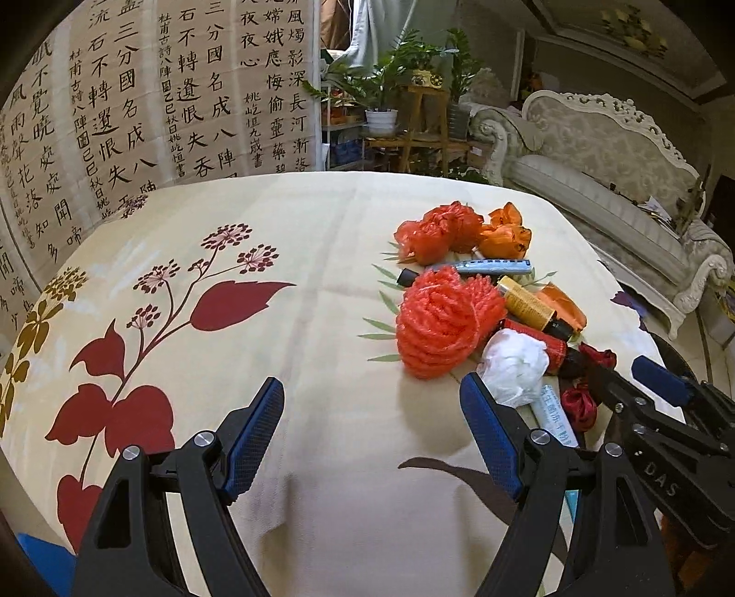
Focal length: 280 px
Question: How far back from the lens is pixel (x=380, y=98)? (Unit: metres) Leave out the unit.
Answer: 1.076

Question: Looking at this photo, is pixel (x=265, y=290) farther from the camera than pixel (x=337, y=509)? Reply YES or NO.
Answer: YES

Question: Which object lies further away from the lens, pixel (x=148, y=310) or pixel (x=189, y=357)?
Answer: pixel (x=148, y=310)

